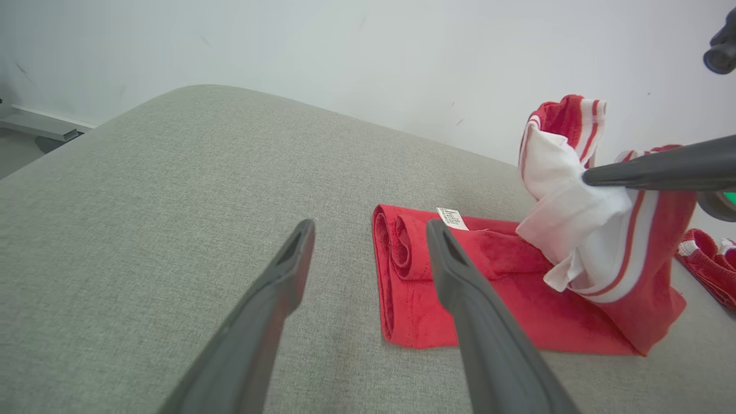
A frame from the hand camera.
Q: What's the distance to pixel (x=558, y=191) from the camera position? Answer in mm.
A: 170 mm, roughly.
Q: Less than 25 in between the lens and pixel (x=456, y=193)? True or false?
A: true
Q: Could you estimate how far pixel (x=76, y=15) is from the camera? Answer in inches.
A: Close to 21.3 in.
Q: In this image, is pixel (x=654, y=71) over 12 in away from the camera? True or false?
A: true
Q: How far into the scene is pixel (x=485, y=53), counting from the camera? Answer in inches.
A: Approximately 22.1 in.
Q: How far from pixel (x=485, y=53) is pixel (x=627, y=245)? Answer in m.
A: They're about 0.517 m apart.
